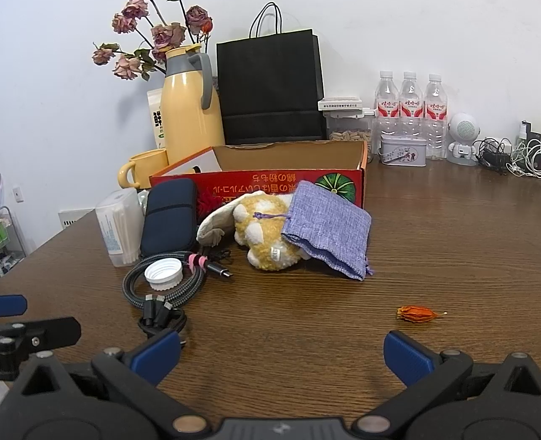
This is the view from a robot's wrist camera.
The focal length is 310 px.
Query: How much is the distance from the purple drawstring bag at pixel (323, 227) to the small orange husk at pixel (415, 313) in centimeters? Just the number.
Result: 12.4
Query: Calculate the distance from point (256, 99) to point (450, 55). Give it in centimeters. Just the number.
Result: 52.7
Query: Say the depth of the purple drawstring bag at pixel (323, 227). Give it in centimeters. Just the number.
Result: 30.6
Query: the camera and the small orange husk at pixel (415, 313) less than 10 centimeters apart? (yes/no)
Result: No
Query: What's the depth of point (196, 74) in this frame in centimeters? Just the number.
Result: 63.0
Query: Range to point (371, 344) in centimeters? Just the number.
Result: 21.1
